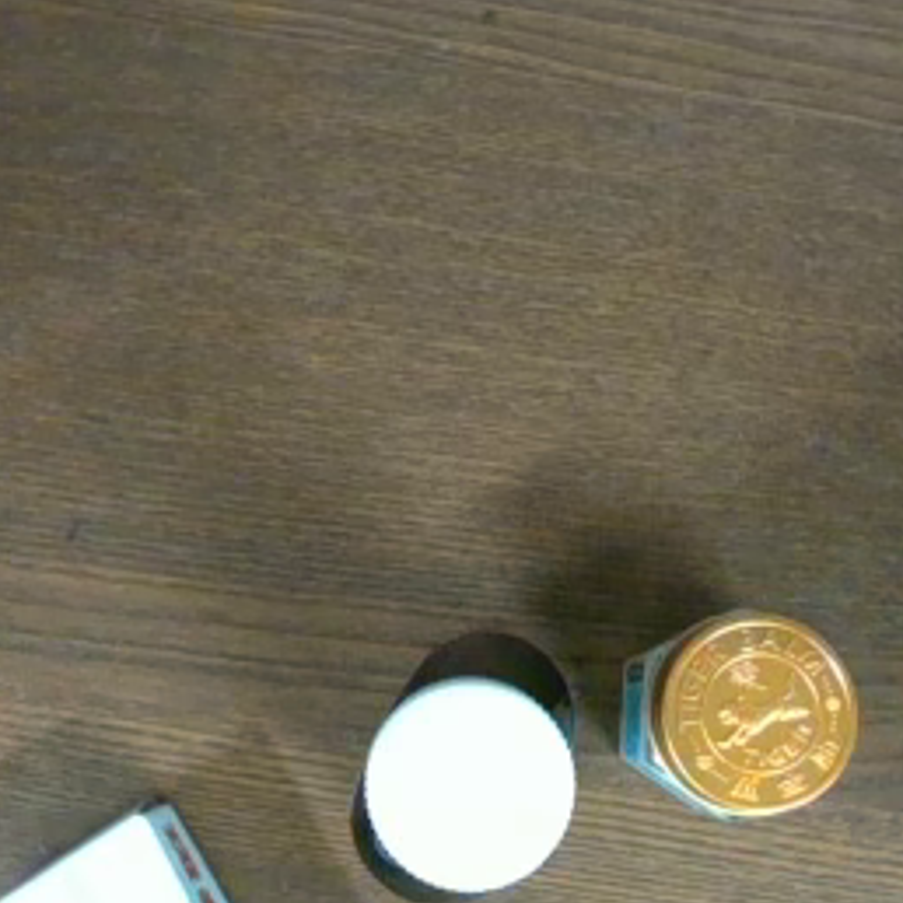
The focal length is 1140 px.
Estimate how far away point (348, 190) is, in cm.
28.7
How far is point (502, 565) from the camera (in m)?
0.28
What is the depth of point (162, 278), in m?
0.28
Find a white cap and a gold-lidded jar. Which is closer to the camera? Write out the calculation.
White cap: pixel (470, 761), depth: about 16.1 cm
Gold-lidded jar: pixel (743, 719), depth: about 21.9 cm
Depths: 16.1 < 21.9
Answer: white cap
